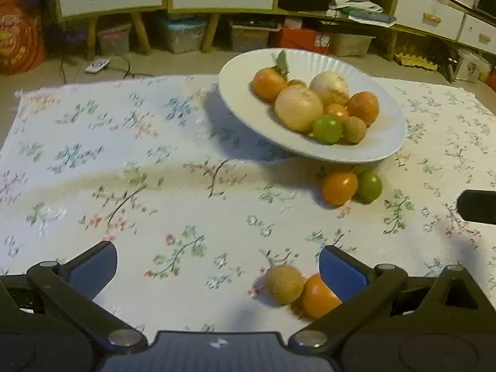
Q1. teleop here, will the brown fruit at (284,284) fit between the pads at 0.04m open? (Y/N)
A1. Y

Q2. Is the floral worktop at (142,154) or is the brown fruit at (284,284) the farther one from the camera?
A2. The farther one is the floral worktop.

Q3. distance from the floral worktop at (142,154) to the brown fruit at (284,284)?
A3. 6.4in or so.

